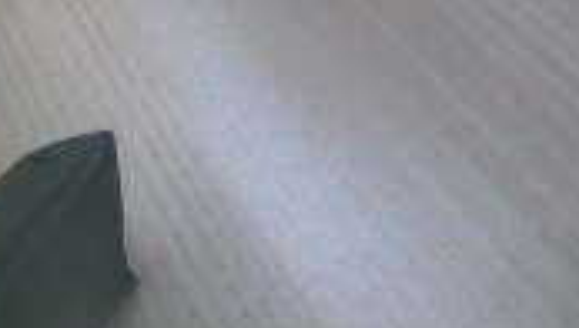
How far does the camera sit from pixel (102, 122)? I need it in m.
It's about 0.119 metres away.
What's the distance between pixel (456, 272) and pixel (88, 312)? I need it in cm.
They're about 5.0 centimetres apart.
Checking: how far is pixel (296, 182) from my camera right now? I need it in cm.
Close to 11.1 centimetres.
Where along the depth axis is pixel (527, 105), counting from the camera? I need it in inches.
Around 4.5 inches.
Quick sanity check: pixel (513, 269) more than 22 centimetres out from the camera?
No
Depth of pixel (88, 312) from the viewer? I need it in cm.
Close to 8.5 centimetres.
